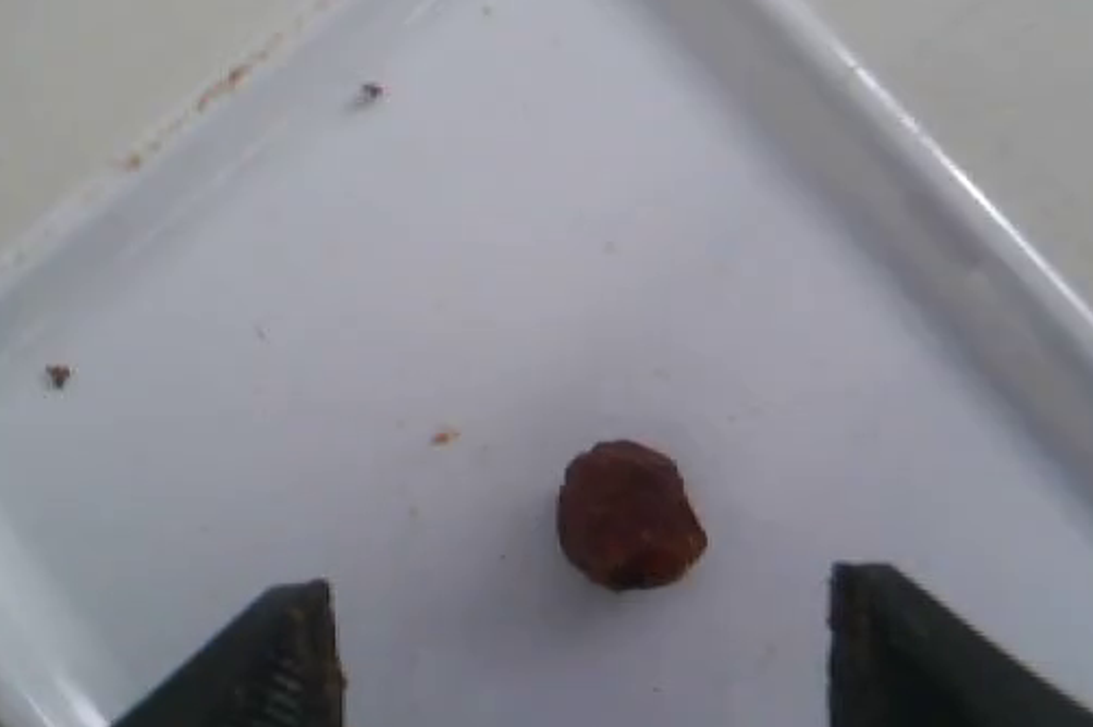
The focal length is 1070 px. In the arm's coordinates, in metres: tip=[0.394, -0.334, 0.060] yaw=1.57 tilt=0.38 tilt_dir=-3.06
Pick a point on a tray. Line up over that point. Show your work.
Tray: pixel (625, 207)
Going straight down, the gripper lands at: (583, 562)
Error right in the image ≈ 0.008 m
Error up in the image ≈ 0.063 m
Image right, in the arm's axes = (cos(yaw), sin(yaw)) = (cos(1.57), sin(1.57)) = (0.001, 1.000)
Image up, in the arm's axes = (-sin(yaw), cos(yaw)) = (-1.000, 0.001)
Move = error right × image right + error up × image up = 0.008 × (0.001, 1.000) + 0.063 × (-1.000, 0.001) = (-0.063, 0.008) m
Goal = tip + move = (0.394, -0.334) + (-0.063, 0.008) = (0.331, -0.326) m
Length of the move = √((-0.063)² + 0.008²) = 0.064 m
Lined up to begin with (within 0.02 m)? 0.064 ≥ 0.02, so no
